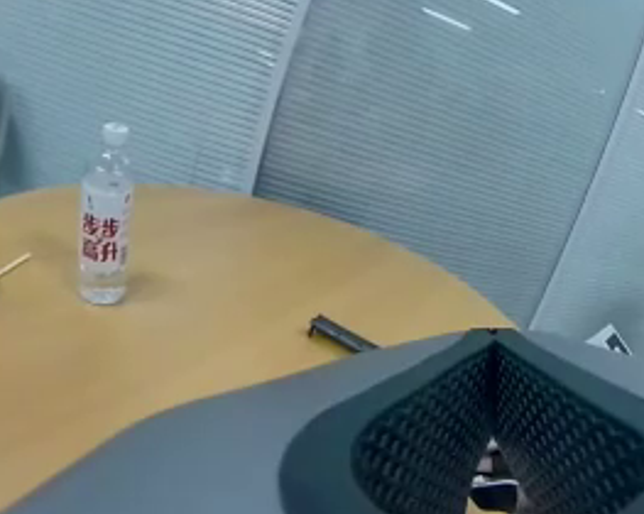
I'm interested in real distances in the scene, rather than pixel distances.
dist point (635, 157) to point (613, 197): 17.8 centimeters
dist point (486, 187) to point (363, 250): 50.0 centimeters
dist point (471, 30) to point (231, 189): 85.9 centimeters
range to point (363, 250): 88.9 centimeters
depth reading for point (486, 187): 108.9 centimeters
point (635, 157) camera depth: 98.1 centimeters
